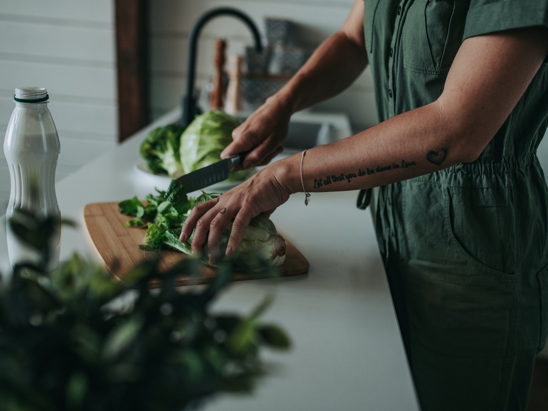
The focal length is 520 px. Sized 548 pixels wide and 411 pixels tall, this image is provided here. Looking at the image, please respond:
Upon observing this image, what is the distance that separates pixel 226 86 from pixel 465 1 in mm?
1443

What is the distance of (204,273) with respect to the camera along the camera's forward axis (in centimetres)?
82

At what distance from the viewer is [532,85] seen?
0.87 m

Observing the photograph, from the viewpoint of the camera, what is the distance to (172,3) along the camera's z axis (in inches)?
92.0

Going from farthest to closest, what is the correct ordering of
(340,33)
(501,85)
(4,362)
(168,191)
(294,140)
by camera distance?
(294,140), (340,33), (168,191), (501,85), (4,362)

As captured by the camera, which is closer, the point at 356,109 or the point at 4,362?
the point at 4,362

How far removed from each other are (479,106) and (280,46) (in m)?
1.61

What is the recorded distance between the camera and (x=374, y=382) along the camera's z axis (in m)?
0.59

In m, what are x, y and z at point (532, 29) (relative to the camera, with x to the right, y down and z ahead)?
(0.35, -0.24, 0.71)

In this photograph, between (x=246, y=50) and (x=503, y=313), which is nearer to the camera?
(x=503, y=313)

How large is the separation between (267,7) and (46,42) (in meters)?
1.04

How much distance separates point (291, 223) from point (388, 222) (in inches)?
7.9

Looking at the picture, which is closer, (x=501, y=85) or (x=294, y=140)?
(x=501, y=85)

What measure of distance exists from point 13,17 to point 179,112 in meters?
0.98

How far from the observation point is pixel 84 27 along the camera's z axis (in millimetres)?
2404

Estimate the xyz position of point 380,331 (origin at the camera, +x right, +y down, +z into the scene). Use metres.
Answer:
(0.14, 0.17, 0.70)

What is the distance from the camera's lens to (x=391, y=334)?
694mm

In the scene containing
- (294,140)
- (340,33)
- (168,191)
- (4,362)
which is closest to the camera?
(4,362)

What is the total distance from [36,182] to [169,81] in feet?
7.17

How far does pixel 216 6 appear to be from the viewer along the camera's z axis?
2332 millimetres

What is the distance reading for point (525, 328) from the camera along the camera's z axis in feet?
3.16

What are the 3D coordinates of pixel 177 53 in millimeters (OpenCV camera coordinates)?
(-446, -700, 2414)

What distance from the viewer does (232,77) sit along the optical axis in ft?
7.07
